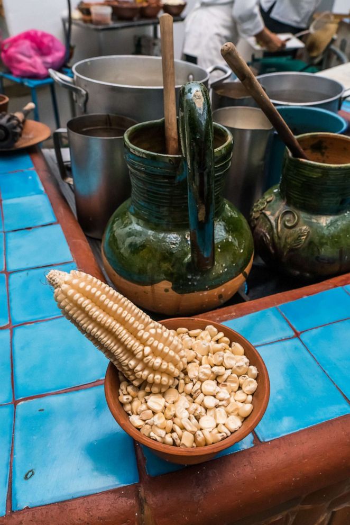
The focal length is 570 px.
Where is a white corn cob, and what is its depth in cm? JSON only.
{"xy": [119, 329], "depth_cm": 51.1}
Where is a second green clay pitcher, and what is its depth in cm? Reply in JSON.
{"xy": [178, 217], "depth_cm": 66.0}
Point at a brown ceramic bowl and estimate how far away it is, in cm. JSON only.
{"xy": [200, 450], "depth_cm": 48.7}
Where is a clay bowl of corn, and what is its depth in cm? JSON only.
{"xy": [168, 372], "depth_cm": 53.8}
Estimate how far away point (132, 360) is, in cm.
52.1
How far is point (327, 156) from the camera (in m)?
0.799
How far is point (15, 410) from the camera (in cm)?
58.9
